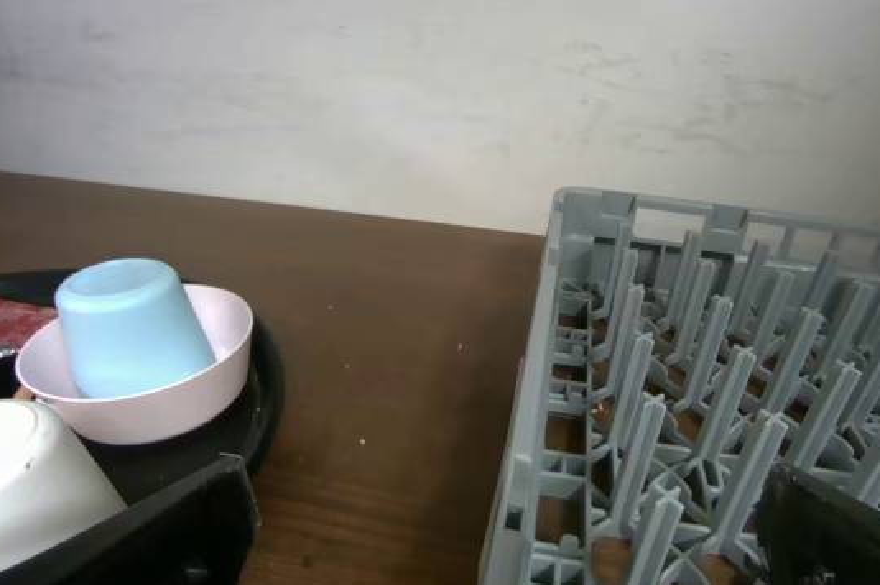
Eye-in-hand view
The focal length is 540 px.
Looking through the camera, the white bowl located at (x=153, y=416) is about 11.1 inches away.
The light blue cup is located 10.7 inches from the end effector's fingertips.
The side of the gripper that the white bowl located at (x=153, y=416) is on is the left.
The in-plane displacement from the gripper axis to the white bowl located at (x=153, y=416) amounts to 7.4 inches to the left and 4.1 inches down.
